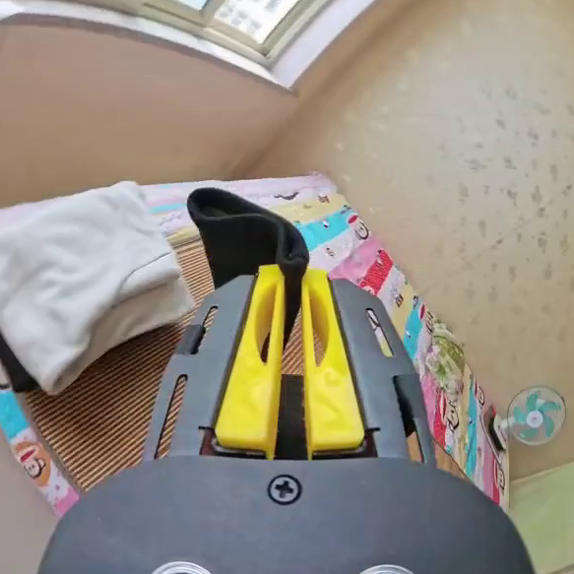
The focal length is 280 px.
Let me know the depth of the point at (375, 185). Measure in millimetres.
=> 1633 mm
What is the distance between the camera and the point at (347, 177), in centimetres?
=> 170.5 cm
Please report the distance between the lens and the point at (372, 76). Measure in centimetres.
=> 138.5 cm
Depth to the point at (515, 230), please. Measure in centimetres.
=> 128.0 cm
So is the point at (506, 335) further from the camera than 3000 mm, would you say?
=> no
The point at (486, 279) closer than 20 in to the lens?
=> no
